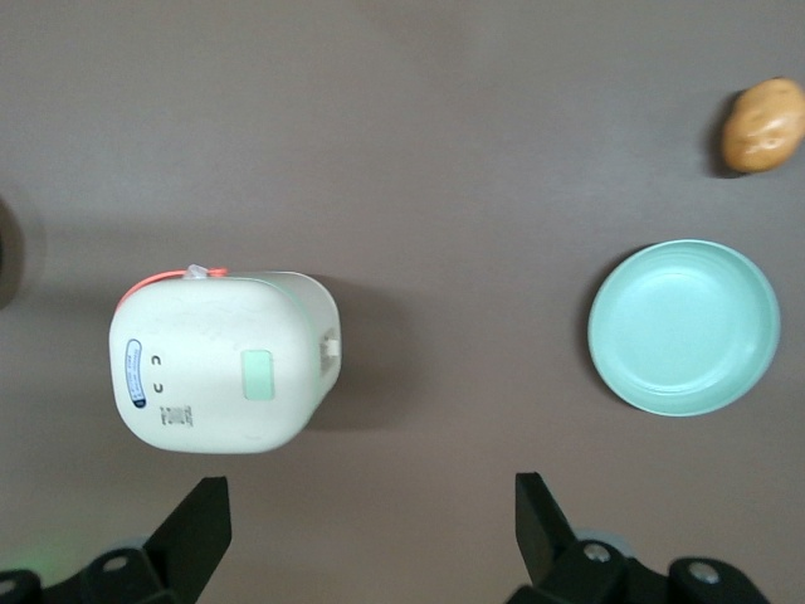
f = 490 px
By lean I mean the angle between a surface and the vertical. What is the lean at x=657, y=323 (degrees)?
89 degrees
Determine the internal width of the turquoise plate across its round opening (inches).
7.4 inches
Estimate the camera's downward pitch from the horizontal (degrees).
81 degrees
